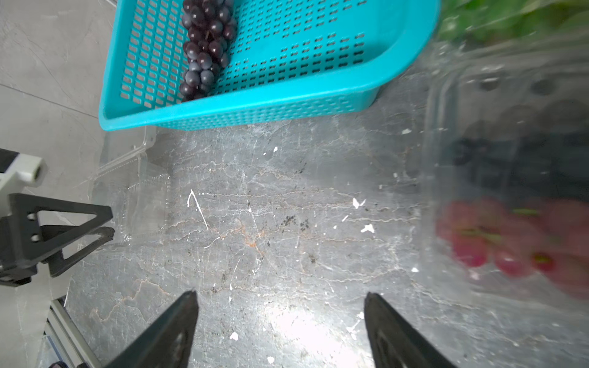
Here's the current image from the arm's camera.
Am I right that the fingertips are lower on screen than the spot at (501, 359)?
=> No.
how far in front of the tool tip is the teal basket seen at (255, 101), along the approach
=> Around 8.6 cm to go.
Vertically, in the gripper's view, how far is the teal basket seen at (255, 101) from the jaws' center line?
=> Estimate: 7.2 cm up.
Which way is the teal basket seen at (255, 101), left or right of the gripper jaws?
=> Left, judging by the image.
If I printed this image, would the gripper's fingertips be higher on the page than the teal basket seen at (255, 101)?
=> No.
